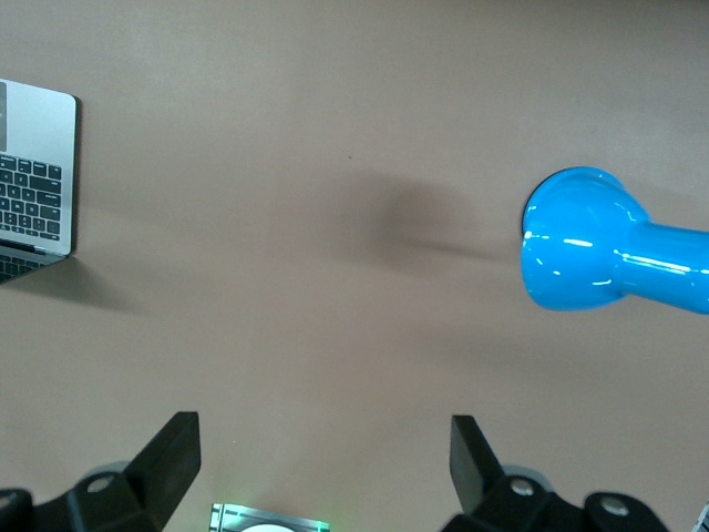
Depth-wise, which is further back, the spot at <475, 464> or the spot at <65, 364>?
The spot at <65, 364>.
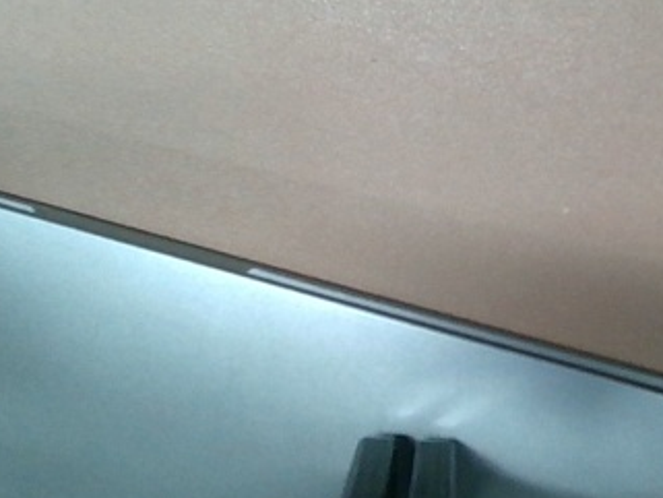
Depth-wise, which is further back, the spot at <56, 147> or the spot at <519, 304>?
The spot at <56, 147>.
